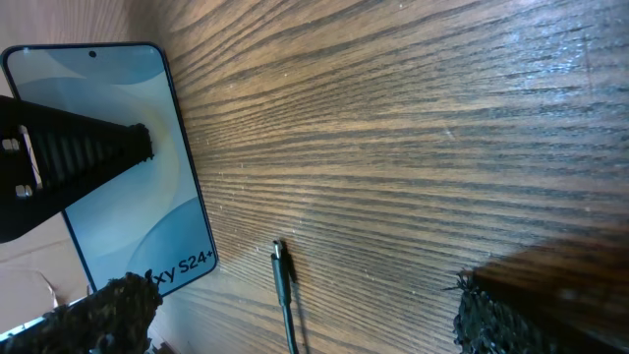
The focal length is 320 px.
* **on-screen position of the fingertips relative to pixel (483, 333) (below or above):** Above.
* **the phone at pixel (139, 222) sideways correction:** Left by 107 mm.
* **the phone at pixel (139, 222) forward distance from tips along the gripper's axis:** 92 mm.
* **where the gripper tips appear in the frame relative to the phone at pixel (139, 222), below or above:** Below.
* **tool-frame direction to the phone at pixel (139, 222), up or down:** Down.
